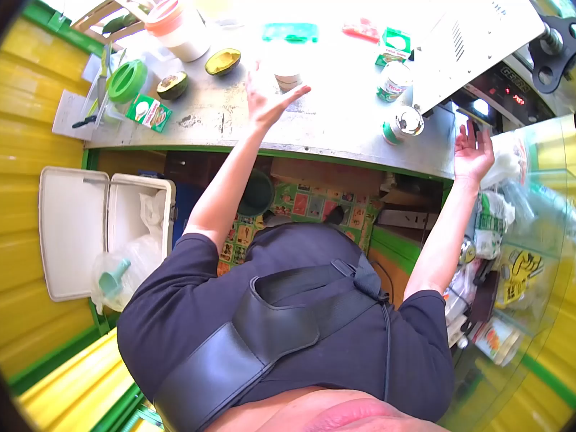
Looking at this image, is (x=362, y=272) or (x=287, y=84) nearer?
(x=362, y=272)

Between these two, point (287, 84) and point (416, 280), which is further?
point (287, 84)

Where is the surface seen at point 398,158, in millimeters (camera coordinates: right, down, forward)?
(277, -144, 500)

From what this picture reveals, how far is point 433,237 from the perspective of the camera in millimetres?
379

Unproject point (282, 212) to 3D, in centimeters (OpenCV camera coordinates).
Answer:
(-3.6, -2.2, 143.9)

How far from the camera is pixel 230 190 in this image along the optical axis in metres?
0.395

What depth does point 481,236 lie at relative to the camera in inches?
17.85

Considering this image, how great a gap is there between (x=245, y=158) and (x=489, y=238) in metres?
0.661

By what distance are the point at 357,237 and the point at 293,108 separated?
1.050 meters

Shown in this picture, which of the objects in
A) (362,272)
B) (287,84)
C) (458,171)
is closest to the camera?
(362,272)

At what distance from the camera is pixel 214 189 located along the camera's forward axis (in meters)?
0.396

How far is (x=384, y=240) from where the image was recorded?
108.3 cm

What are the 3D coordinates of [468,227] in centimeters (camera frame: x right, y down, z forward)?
(53.8, 4.0, 50.3)

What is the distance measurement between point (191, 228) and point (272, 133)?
0.295 metres

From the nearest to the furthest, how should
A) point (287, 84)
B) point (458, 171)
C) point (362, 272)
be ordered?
point (362, 272)
point (458, 171)
point (287, 84)

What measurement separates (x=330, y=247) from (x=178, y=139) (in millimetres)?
489

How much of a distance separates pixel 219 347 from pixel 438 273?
15.16 inches

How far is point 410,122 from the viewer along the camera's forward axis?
1.301ft

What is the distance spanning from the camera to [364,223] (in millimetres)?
1387

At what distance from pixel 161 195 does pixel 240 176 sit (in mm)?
495

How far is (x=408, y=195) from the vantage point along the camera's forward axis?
1097mm

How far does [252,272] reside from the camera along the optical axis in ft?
0.864
